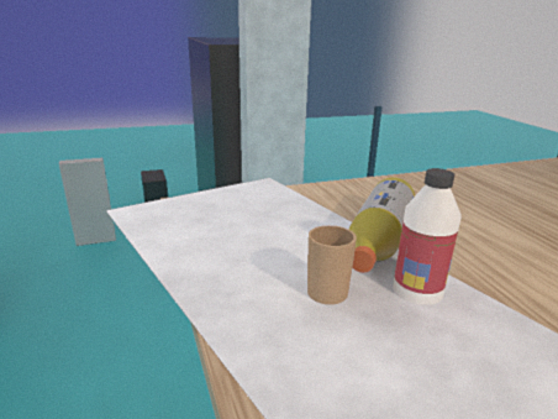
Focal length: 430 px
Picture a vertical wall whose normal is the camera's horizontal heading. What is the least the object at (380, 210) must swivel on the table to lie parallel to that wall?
About 67°.
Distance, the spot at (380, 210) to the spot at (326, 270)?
About 141 mm.
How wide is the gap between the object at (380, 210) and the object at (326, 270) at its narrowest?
About 6 mm.
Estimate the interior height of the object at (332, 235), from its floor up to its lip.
About 71 mm.
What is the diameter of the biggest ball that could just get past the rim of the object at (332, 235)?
About 48 mm.
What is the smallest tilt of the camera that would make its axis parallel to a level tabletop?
About 24°.
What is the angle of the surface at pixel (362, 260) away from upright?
About 0°.
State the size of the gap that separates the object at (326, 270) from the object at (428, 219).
About 55 mm.
